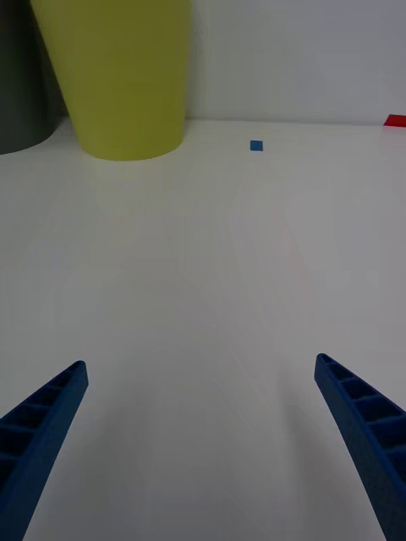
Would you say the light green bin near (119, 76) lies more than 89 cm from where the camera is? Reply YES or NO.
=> NO.
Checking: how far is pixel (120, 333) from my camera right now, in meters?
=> 0.246 m.
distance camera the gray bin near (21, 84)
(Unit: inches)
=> 17.7 in.
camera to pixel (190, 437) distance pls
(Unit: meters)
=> 0.190 m.
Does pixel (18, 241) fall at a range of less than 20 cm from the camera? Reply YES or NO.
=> NO.
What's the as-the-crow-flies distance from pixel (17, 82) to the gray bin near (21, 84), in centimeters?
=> 0.7 cm.
